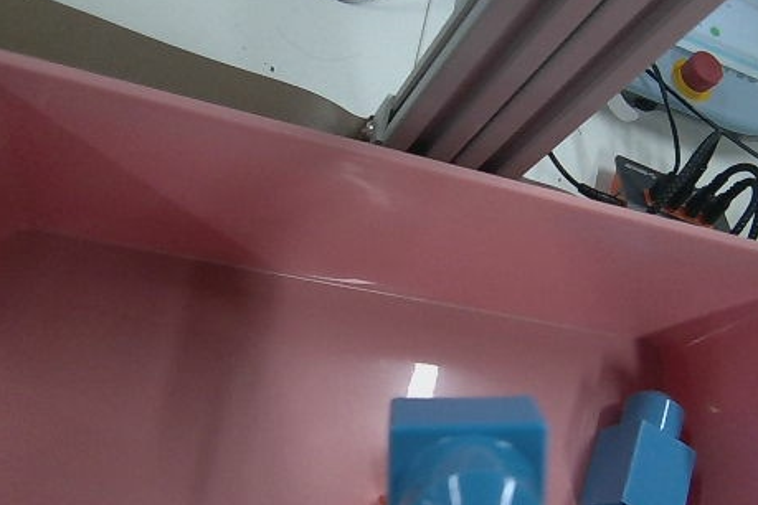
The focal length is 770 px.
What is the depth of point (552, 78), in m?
0.28
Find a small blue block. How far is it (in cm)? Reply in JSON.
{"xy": [639, 471], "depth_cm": 32.2}
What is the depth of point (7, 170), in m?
0.25
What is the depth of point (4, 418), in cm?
26.3
